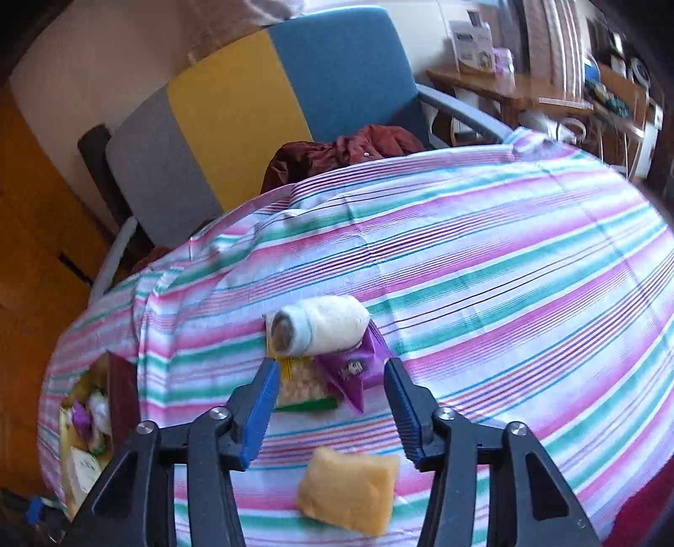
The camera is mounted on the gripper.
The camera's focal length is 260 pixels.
The camera is separated from the spot at (254,98) by 58 centimeters.
A string stretched from the spot at (254,98) to the spot at (214,227) would measure 48 centimeters.
The estimated distance from the spot at (410,117) to the spot at (342,310) is 78 centimeters.
